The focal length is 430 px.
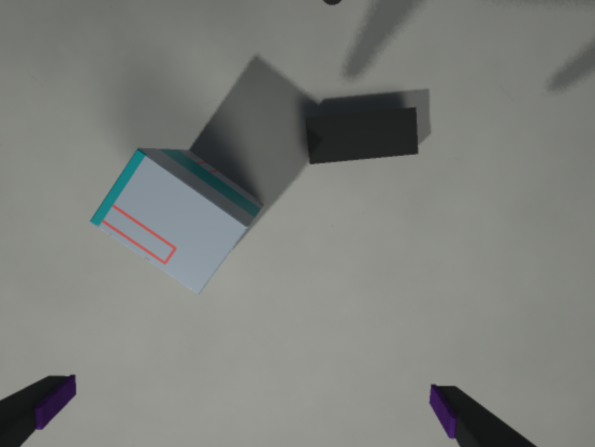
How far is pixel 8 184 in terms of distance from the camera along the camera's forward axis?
30.7 cm

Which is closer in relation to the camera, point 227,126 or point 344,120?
point 344,120

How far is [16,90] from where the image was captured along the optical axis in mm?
297

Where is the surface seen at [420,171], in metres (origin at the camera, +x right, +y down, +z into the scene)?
(0.087, -0.037, 0.303)

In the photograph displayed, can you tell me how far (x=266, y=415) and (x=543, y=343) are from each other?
0.22 metres

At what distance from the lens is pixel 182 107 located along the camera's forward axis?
29.7 centimetres

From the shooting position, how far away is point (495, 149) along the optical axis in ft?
0.98

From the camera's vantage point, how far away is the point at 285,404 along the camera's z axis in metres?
0.33

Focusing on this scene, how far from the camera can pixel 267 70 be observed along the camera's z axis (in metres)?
0.29

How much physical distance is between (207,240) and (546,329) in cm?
26.6

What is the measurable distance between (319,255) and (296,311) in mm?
46

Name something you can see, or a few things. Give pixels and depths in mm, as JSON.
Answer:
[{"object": "box", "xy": [176, 213], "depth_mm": 212}, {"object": "block", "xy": [362, 135], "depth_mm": 277}]

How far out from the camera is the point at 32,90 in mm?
297

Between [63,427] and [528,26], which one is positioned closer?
[528,26]

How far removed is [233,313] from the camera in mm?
320

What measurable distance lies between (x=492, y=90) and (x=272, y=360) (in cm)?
25.0

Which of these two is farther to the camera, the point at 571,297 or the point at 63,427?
the point at 63,427

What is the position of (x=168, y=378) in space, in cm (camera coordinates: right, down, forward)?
(-9.9, 11.9, 32.9)
